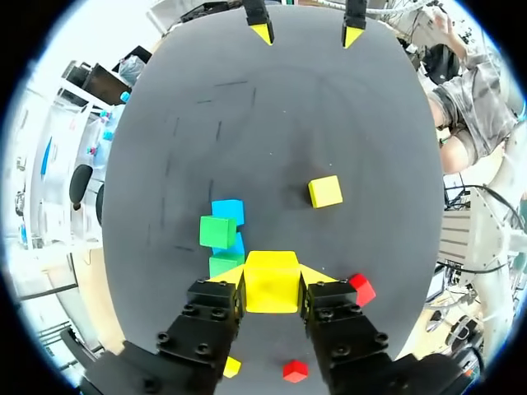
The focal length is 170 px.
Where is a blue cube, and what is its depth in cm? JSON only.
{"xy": [228, 211], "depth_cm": 19.3}
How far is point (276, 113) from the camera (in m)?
0.224
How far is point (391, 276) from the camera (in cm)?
19.2
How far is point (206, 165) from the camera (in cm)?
22.9
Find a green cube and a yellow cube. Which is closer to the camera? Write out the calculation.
Green cube: pixel (218, 231), depth ≈ 16.4 cm
Yellow cube: pixel (272, 282), depth ≈ 9.1 cm
Compare the depths: 9.1 < 16.4
Closer to the camera: yellow cube
